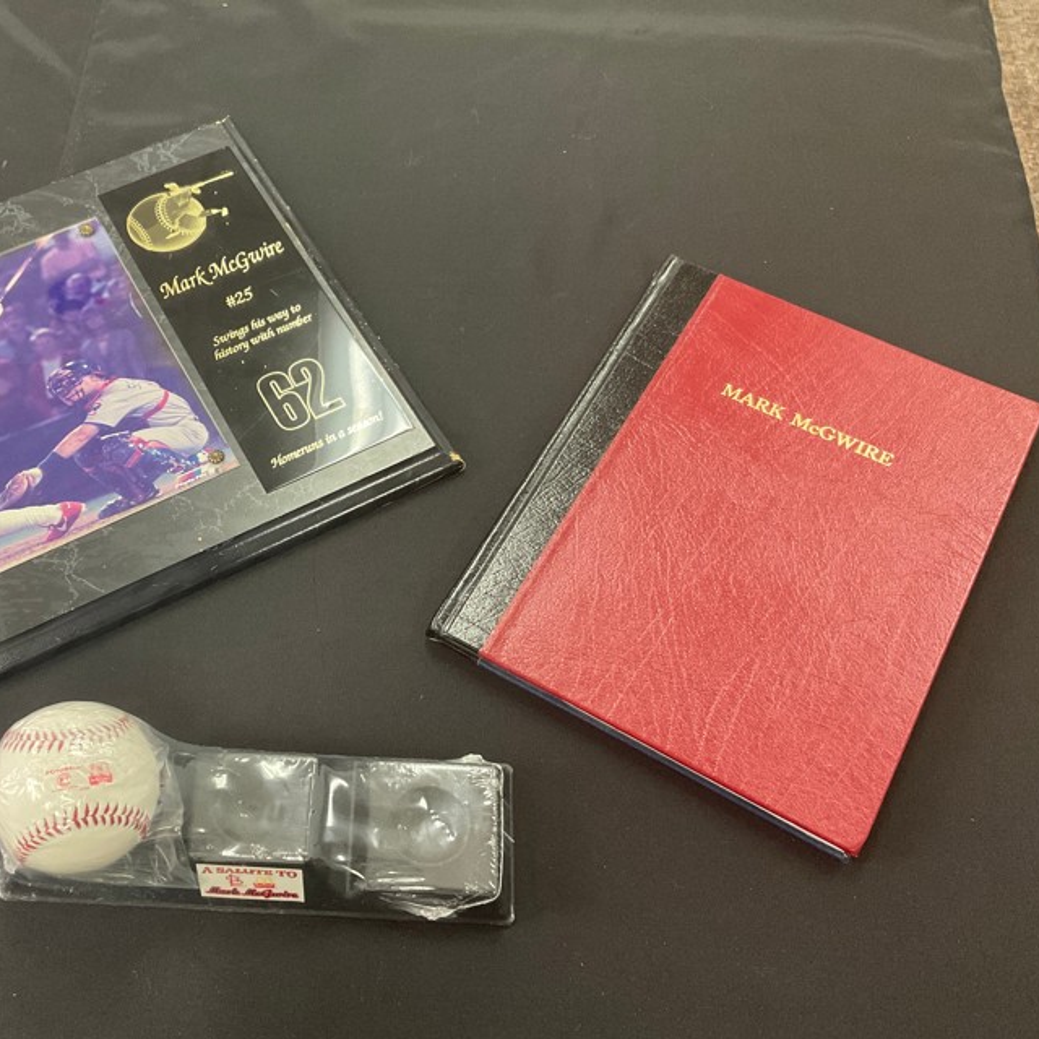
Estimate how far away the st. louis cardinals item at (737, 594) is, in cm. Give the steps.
Opposite edges: (850, 327), (640, 750)
True size ≈ 24.3 cm
Size in the image = √((850 - 640)² + (750 - 327)²) = 472 px
Focal length ≈ 1220 px
Distance from the camera = focal length × true size / size in the image = 1220 × 24.3 / 472 = 62.8 cm
